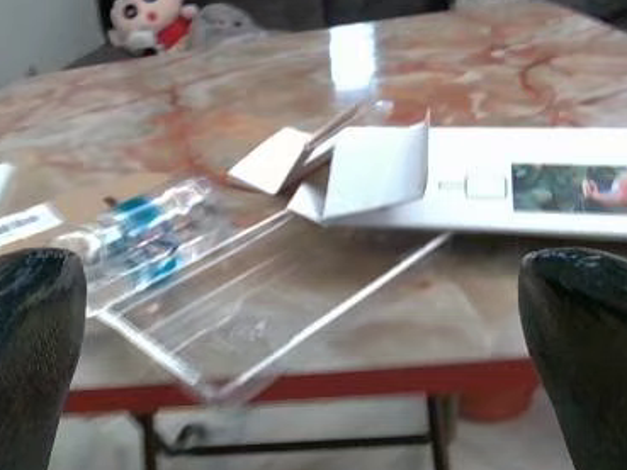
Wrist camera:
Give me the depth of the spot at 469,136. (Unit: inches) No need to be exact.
17 inches
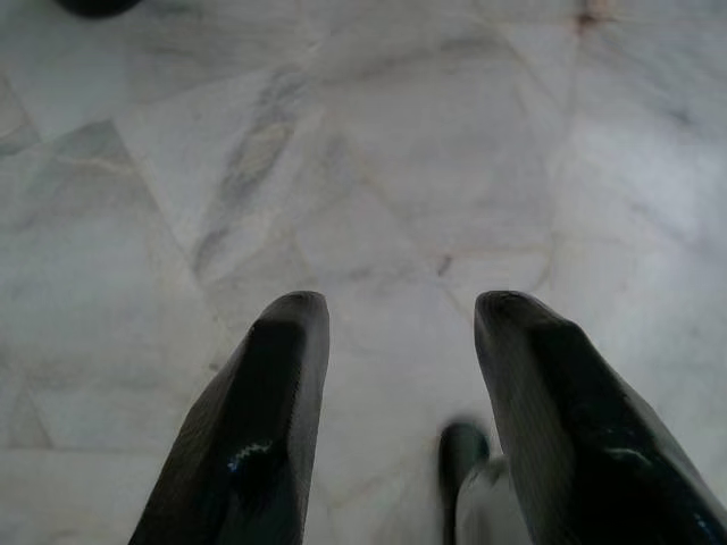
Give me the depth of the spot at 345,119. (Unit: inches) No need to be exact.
31 inches
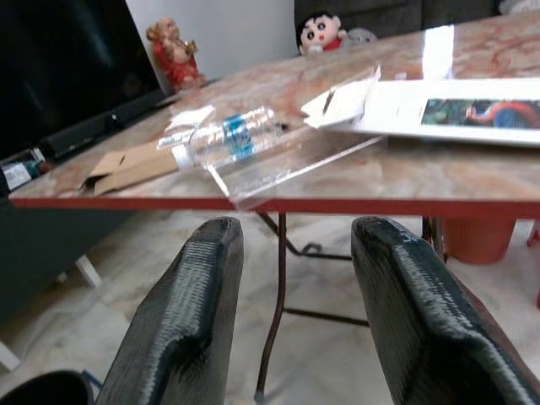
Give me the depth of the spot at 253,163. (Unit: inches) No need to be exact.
16 inches
